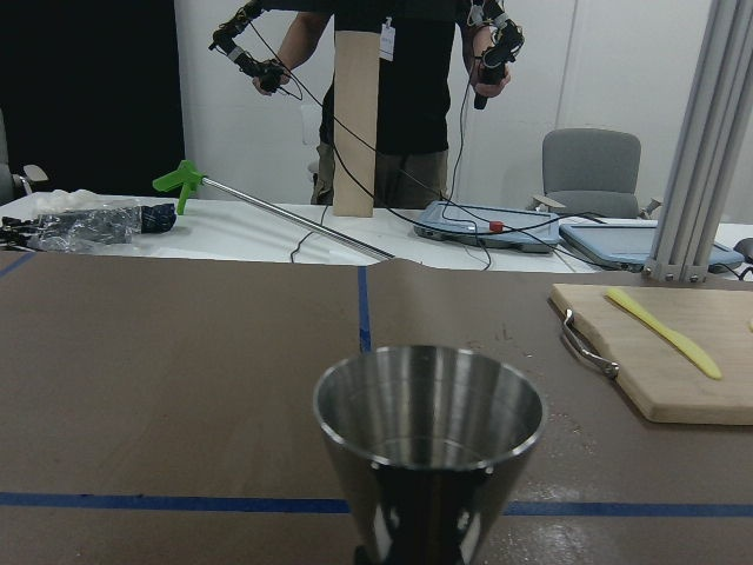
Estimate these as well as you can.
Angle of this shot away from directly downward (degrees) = 67°
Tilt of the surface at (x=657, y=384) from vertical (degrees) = 89°
